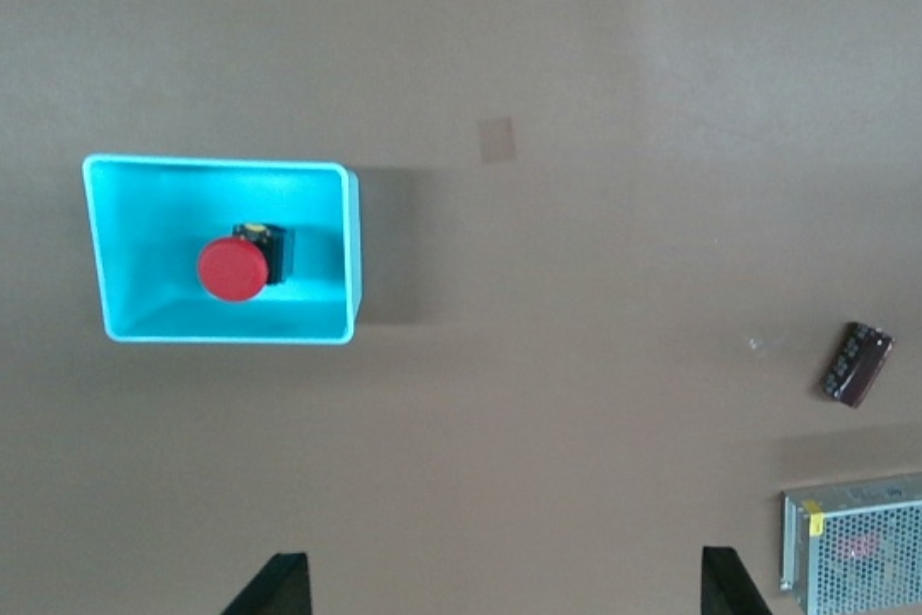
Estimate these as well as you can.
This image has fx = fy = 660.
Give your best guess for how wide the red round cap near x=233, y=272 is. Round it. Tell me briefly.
Close to 4 centimeters.

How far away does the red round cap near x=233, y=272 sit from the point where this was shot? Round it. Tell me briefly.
Estimated at 38 centimeters.

